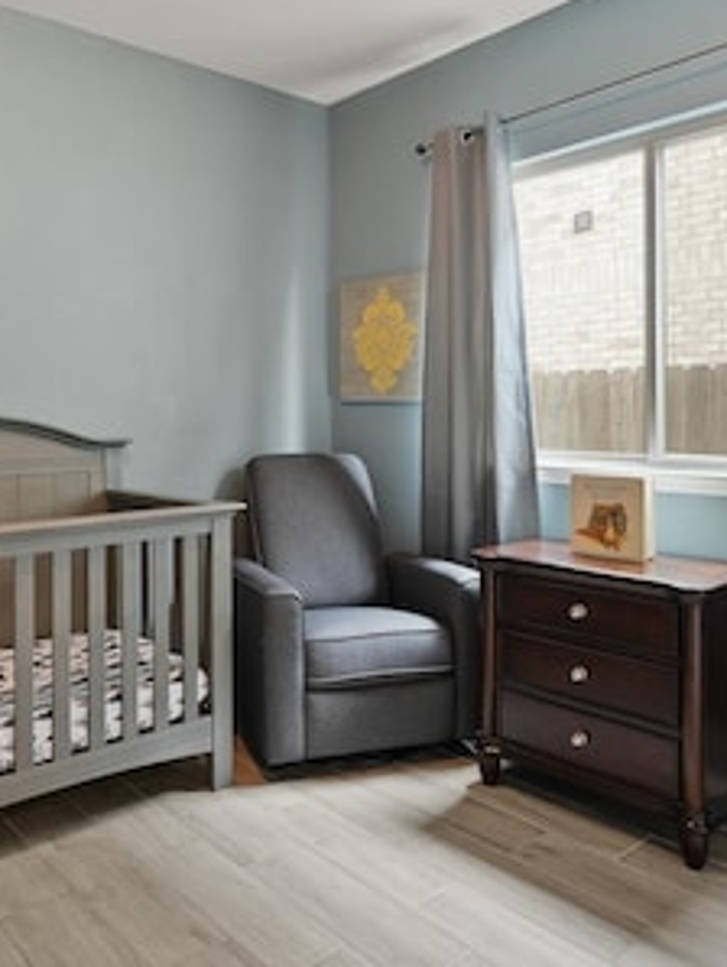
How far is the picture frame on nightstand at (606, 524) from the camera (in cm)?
231.6
